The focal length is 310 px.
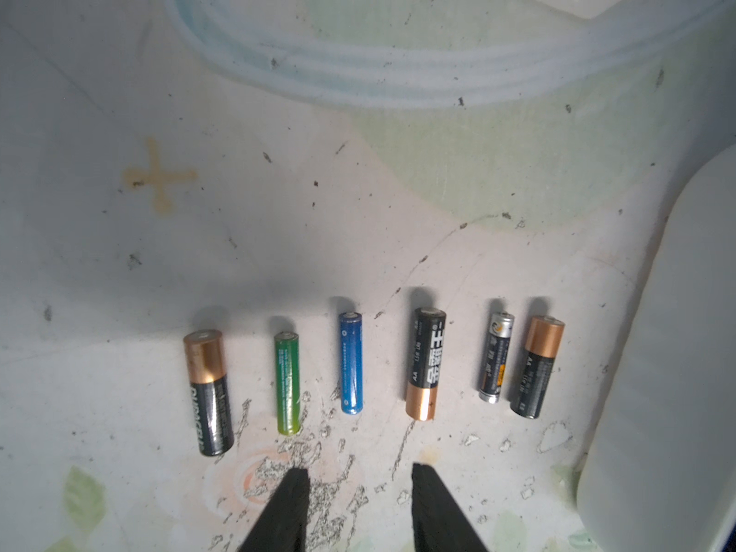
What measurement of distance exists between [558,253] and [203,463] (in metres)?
0.19

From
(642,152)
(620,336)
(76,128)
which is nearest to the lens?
(76,128)

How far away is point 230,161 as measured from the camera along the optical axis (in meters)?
0.12

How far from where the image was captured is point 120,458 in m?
0.13

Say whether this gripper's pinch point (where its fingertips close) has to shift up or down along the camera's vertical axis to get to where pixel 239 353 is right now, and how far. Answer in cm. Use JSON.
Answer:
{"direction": "up", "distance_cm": 2.4}

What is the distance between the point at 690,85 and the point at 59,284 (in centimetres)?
27.7

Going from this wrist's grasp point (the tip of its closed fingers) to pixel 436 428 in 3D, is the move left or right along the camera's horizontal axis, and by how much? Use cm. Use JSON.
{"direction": "right", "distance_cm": 3.8}

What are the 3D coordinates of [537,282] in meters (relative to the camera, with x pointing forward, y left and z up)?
(0.155, -0.083, -0.004)

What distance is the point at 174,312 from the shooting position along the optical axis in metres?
0.12

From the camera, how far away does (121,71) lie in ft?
0.34

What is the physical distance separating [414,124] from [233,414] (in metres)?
0.14

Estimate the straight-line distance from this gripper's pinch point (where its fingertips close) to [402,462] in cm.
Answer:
8.0

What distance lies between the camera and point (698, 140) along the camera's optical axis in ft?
0.51

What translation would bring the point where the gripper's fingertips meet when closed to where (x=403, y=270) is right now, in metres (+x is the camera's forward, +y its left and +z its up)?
(0.047, -0.018, 0.057)

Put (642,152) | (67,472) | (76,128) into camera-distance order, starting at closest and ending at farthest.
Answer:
(76,128), (67,472), (642,152)

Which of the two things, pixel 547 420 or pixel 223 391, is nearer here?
pixel 223 391

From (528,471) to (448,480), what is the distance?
0.05 meters

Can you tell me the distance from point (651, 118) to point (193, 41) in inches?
7.59

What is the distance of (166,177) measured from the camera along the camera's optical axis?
0.11 metres

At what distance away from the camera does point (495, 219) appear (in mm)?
143

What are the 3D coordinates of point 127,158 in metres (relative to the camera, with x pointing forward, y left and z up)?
(0.109, 0.085, 0.039)

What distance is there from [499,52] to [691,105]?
0.10 metres

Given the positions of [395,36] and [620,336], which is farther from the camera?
[620,336]

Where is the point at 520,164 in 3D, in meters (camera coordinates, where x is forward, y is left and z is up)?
(0.141, -0.067, 0.045)

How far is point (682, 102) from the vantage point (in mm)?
151

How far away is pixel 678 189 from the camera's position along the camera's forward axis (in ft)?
0.52
